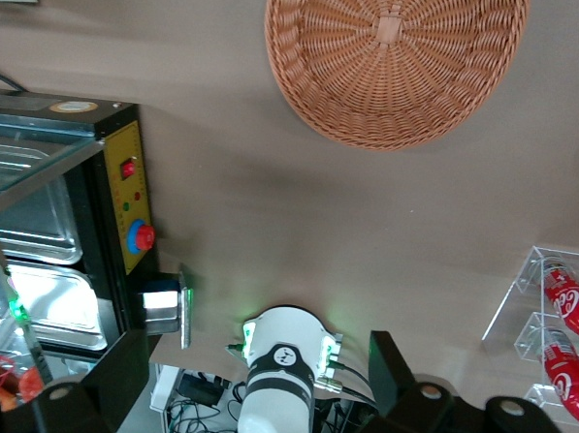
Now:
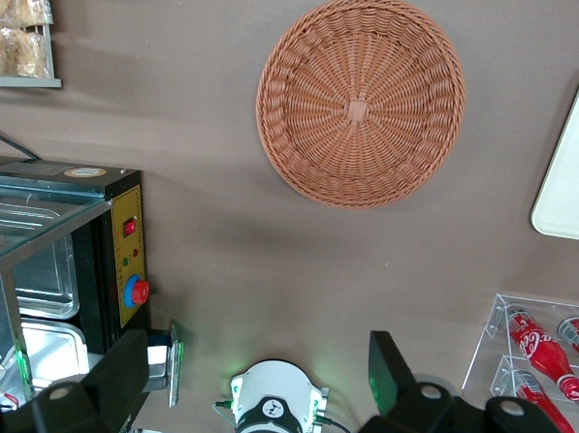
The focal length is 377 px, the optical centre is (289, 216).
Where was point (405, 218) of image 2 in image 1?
[437, 160]
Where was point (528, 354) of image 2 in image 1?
[563, 313]
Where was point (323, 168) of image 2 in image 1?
[344, 101]
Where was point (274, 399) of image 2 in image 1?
[287, 347]
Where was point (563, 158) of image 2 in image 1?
out of view
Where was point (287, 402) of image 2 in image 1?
[299, 350]
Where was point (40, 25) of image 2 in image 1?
out of view
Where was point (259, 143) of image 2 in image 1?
[269, 72]
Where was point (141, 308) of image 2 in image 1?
[147, 254]
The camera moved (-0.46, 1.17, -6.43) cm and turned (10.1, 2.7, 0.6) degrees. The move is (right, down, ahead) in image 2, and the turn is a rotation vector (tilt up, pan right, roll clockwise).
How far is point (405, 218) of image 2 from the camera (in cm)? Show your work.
In image 1: (437, 160)
Lens distortion: small
Without the rotation = (437, 160) rotated by (-10.1, -2.7, -0.6) degrees = (415, 226)
Disparity in x = 415 - 405 = 10 px
Pixels from centre = 415 - 289 = 126 px
Depth = (focal length * move right - pixels from centre * move ahead) / disparity = (377 * (-0.46) - 126 * (-6.43)) / 10 = (-173.42 - (-810.18)) / 10 = 636.76 / 10 = 63.7 cm
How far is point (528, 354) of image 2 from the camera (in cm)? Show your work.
In image 1: (563, 313)
Lens distortion: small
Without the rotation = (563, 313) rotated by (-10.1, -2.7, -0.6) degrees = (554, 380)
Disparity in x = 554 - 528 = 26 px
Pixels from centre = 554 - 289 = 265 px
Depth = (focal length * move right - pixels from centre * move ahead) / disparity = (377 * (-0.46) - 265 * (-6.43)) / 26 = (-173.42 - (-1703.95)) / 26 = 1530.53 / 26 = 58.9 cm
